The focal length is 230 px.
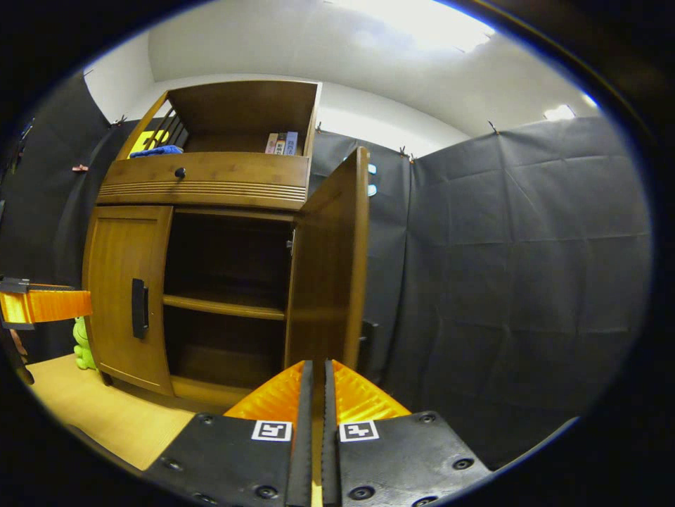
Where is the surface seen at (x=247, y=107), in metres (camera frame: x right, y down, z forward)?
(-0.340, -0.666, 0.669)

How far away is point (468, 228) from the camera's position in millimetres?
907

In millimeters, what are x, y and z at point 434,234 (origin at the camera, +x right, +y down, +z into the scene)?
(497, -108, 1073)

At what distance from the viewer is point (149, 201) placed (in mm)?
360

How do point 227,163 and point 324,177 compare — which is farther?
point 324,177

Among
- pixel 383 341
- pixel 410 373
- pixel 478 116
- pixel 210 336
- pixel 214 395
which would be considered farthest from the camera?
pixel 478 116

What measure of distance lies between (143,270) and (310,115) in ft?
2.76

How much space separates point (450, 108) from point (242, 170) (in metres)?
2.73

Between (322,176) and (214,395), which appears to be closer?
(214,395)

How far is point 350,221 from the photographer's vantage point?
175mm

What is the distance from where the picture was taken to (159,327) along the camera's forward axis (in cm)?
34.9

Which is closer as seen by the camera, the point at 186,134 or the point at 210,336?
the point at 210,336

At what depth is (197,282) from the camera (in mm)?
697

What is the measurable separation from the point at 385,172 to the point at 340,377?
1.32 meters

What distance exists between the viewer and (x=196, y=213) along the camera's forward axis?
1.317 ft

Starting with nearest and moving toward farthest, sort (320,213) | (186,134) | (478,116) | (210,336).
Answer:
(320,213) → (210,336) → (186,134) → (478,116)

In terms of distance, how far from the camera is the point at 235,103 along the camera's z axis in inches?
25.02

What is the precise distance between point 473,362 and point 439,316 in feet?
0.99

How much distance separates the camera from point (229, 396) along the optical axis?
0.44 m

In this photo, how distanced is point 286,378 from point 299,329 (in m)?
0.21

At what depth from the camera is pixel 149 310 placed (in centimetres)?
34.3

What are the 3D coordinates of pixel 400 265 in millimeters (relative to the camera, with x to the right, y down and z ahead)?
(345, 70, 1200)

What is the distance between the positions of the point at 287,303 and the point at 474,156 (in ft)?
3.76
